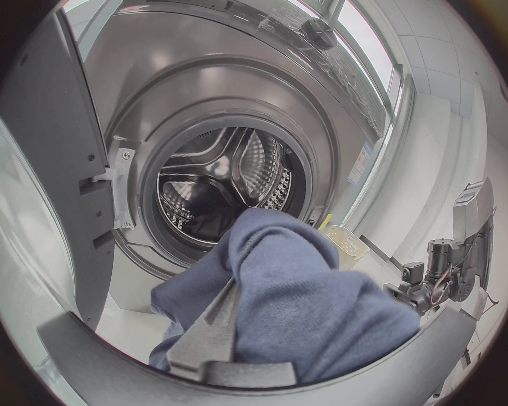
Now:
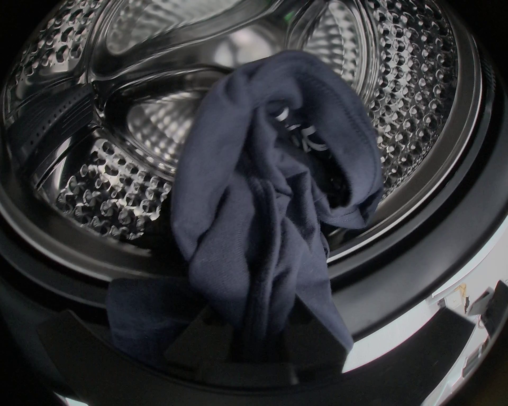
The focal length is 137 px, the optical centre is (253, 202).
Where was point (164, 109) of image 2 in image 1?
[180, 185]
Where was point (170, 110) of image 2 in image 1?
[185, 188]
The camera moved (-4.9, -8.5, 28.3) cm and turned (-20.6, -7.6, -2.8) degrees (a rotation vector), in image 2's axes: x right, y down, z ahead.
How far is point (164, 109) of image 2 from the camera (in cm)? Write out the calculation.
Match in image 1: (180, 185)
Lens distortion: too large to triangulate
Estimated depth ≈ 17.7 cm
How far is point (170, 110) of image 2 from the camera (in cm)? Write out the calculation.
Match in image 1: (185, 188)
Lens distortion: too large to triangulate
Estimated depth ≈ 18.2 cm
